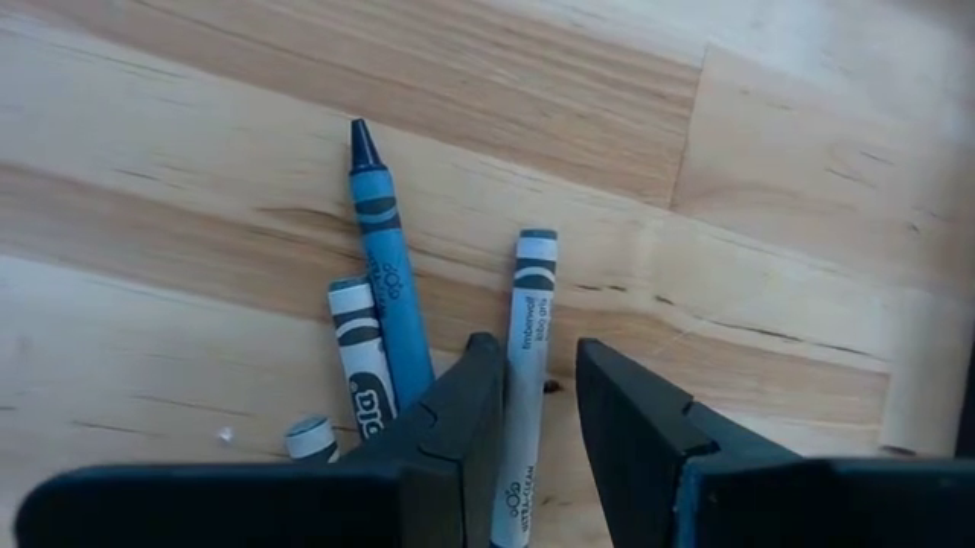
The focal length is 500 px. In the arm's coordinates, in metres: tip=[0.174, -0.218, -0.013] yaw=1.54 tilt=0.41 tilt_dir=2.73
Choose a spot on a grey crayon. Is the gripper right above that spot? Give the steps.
Grey crayon: pixel (523, 379)
Going straight down, the gripper lands at: (544, 357)
Error right in the image ≈ -0.005 m
Error up in the image ≈ -0.004 m
Image right, in the arm's axes = (cos(yaw), sin(yaw)) = (cos(1.54), sin(1.54)) = (0.031, 1.000)
Image up, in the arm's axes = (-sin(yaw), cos(yaw)) = (-1.000, 0.031)
Move = error right × image right + error up × image up = -0.005 × (0.031, 1.000) + (-0.004) × (-1.000, 0.031) = (0.004, -0.005) m
Goal = tip + move = (0.174, -0.218) + (0.004, -0.005) = (0.178, -0.223) m
Distance to move = √(0.004² + (-0.005)²) = 0.006 m
Lined up (within 0.02 m)? 0.006 < 0.02, so yes
